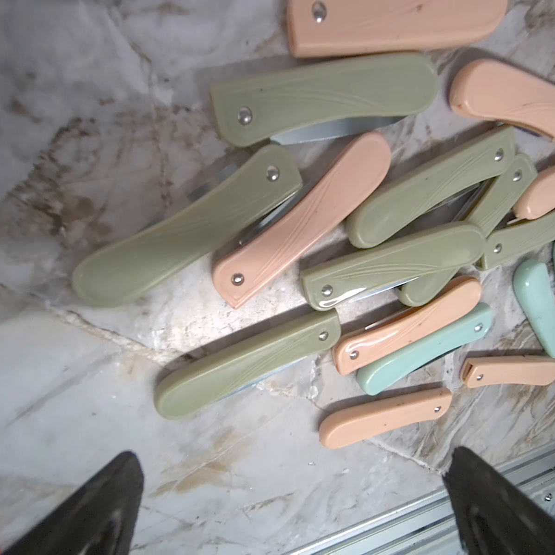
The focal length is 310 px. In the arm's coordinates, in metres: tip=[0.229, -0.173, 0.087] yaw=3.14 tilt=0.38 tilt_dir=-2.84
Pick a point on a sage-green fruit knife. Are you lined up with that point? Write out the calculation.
Sage-green fruit knife: pixel (237, 366)
Spot straight below the gripper: (248, 352)
Error right in the picture ~ -0.006 m
Error up in the picture ~ -0.007 m
Picture right, in the arm's axes = (cos(yaw), sin(yaw)) = (cos(3.14), sin(3.14)) = (-1.000, 0.002)
Picture up, in the arm's axes = (-sin(yaw), cos(yaw)) = (-0.002, -1.000)
Move = error right * picture right + error up * picture up = -0.006 * (-1.000, 0.002) + (-0.007) * (-0.002, -1.000) = (0.006, 0.007) m
New position = tip + move = (0.229, -0.173) + (0.006, 0.007) = (0.235, -0.166) m
Length of the move = sqrt(0.006**2 + 0.007**2) = 0.009 m
Lined up (within 0.02 m)? 0.009 < 0.02, so yes
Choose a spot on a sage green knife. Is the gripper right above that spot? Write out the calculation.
Sage green knife: pixel (366, 272)
Spot straight below the gripper: (248, 352)
Error right in the picture ~ 0.060 m
Error up in the picture ~ 0.032 m
Picture right, in the arm's axes = (cos(yaw), sin(yaw)) = (cos(3.14), sin(3.14)) = (-1.000, 0.002)
Picture up, in the arm's axes = (-sin(yaw), cos(yaw)) = (-0.002, -1.000)
Move = error right * picture right + error up * picture up = 0.060 * (-1.000, 0.002) + 0.032 * (-0.002, -1.000) = (-0.060, -0.032) m
New position = tip + move = (0.229, -0.173) + (-0.060, -0.032) = (0.169, -0.205) m
Length of the move = sqrt((-0.060)**2 + (-0.032)**2) = 0.068 m
Lined up (within 0.02 m)? 0.068 >= 0.02, so no
